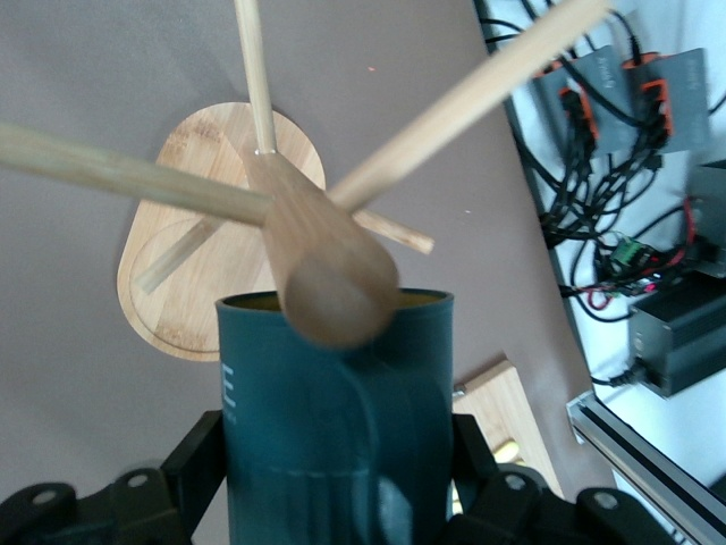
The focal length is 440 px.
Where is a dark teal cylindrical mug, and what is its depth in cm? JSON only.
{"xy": [338, 434], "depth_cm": 10.5}
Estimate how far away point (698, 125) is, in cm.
40.5
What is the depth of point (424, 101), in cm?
36.9
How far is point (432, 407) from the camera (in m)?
0.113
